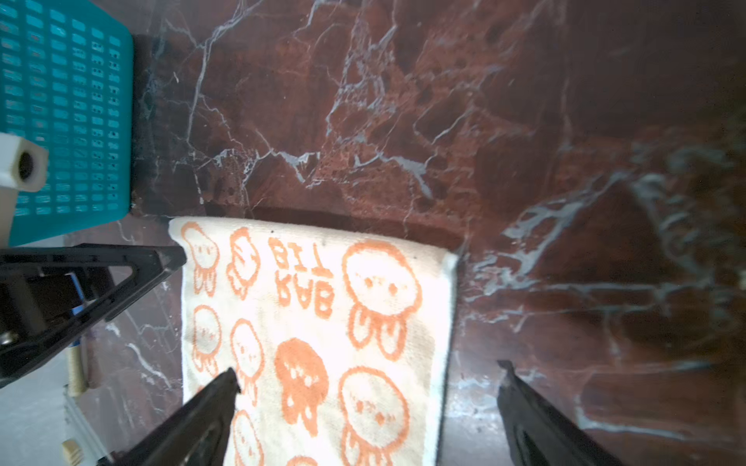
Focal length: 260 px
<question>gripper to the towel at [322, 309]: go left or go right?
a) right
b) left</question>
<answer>b) left</answer>
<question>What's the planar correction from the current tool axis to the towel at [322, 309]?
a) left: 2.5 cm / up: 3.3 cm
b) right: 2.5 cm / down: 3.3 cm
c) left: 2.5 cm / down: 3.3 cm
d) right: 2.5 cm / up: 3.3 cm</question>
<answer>c) left: 2.5 cm / down: 3.3 cm</answer>
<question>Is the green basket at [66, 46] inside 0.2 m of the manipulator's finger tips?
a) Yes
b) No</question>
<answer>b) No</answer>
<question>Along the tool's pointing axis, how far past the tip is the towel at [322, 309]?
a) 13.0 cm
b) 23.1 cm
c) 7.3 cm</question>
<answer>c) 7.3 cm</answer>
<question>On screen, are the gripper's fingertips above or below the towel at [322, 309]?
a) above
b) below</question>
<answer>b) below</answer>
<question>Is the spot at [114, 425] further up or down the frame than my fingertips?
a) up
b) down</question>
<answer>b) down</answer>
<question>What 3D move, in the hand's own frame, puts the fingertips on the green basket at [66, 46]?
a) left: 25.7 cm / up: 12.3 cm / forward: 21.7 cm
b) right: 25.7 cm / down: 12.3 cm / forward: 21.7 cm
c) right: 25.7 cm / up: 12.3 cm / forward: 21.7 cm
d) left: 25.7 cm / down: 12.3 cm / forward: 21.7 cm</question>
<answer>a) left: 25.7 cm / up: 12.3 cm / forward: 21.7 cm</answer>
